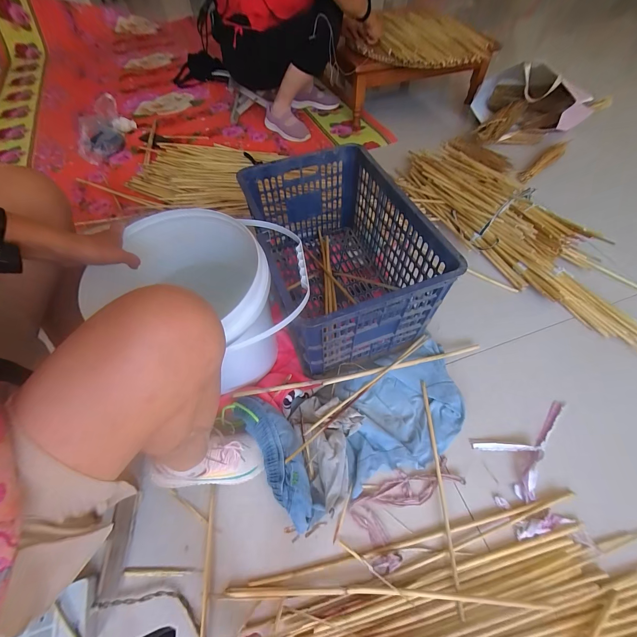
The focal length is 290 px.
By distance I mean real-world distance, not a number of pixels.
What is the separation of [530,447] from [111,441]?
748 mm

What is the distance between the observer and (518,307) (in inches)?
31.97

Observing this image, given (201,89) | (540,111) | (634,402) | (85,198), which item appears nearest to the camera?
(634,402)

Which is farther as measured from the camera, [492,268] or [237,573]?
[492,268]

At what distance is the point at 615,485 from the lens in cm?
63.9

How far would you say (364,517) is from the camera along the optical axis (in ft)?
1.869

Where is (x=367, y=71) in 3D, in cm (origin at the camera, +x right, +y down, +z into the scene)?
(20.5, -102.7, 120.6)

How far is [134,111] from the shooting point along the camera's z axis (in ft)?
4.885

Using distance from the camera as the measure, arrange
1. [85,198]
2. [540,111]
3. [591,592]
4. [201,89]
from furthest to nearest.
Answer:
[201,89] → [540,111] → [85,198] → [591,592]

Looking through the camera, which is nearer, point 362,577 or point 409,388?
point 362,577

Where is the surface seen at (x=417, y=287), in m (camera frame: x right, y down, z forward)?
(0.171, -0.055, 0.502)

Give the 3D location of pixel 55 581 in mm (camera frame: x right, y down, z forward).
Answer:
(-256, 256, 282)

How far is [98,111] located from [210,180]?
733 millimetres

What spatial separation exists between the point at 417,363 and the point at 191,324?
1.935 feet

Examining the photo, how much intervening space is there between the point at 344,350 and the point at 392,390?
0.567ft

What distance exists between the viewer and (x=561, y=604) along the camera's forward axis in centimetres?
49.1

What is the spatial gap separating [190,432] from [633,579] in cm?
79.6

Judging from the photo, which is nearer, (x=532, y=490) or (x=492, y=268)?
(x=532, y=490)

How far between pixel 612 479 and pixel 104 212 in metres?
1.692

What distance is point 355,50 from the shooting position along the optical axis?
1.209 m

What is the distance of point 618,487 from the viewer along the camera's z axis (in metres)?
0.637

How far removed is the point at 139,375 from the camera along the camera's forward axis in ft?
0.784

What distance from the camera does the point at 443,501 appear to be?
1.905 feet
